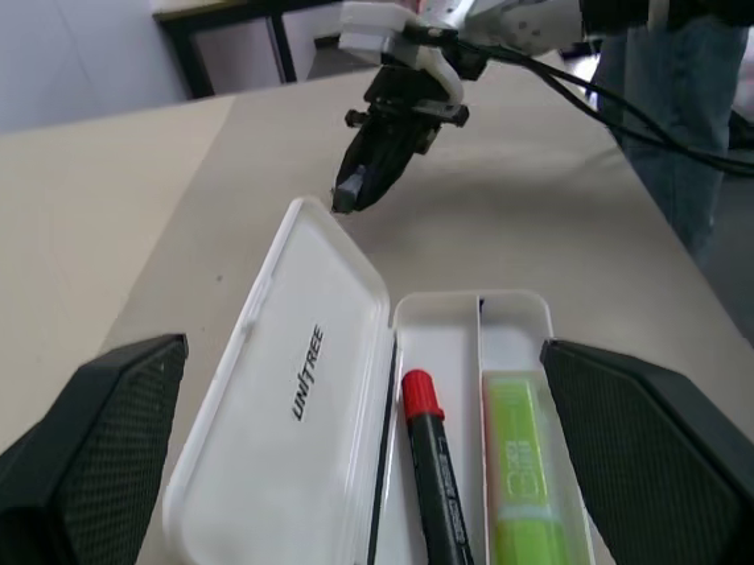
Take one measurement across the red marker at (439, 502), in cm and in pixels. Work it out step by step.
Physical span ≈ 1.7 cm
Endpoints: (419, 506), (458, 499)
Apparent span = √((458 − 419)² + (506 − 499)²) = 40 px
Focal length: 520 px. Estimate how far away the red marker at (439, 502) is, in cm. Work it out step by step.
Depth = focal length × physical span / apparent span = 520 × 1.7 / 40 = 22.1 cm
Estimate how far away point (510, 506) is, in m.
0.219
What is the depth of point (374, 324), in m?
0.295
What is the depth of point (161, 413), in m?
0.088
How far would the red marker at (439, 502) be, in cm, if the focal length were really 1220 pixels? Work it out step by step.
Depth = focal length × physical span / apparent span = 1220 × 1.7 / 40 = 51.9 cm
